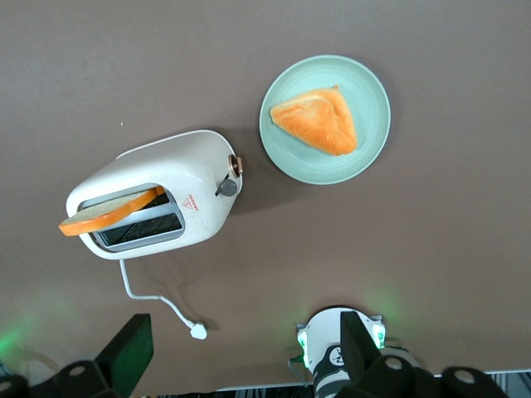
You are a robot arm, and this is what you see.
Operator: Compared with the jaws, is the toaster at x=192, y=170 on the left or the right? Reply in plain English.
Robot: For alignment with the toaster at x=192, y=170, the direction of travel is left.
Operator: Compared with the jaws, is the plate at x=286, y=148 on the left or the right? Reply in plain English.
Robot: For alignment with the plate at x=286, y=148, the direction of travel is right.
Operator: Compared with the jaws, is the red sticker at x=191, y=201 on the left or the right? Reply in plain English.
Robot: For alignment with the red sticker at x=191, y=201, the direction of travel is left.
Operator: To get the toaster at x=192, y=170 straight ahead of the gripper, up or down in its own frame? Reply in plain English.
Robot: In the end effector's frame, pointing straight at the toaster at x=192, y=170 requires the gripper to move up.
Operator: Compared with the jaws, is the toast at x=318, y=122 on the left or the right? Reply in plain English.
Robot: For alignment with the toast at x=318, y=122, the direction of travel is right.
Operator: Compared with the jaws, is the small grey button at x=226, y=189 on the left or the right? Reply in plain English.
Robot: For alignment with the small grey button at x=226, y=189, the direction of travel is left.
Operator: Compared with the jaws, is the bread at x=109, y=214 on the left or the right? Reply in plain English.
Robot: For alignment with the bread at x=109, y=214, the direction of travel is left.
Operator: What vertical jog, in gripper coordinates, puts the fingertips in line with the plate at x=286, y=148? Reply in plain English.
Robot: The up/down move of the end effector in its own frame that lines it up with the plate at x=286, y=148 is 0.089 m up.
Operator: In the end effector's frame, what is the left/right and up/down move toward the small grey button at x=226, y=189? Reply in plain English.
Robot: To center the small grey button at x=226, y=189 on the tool axis, the gripper moves 0.048 m to the left and 0.032 m up.
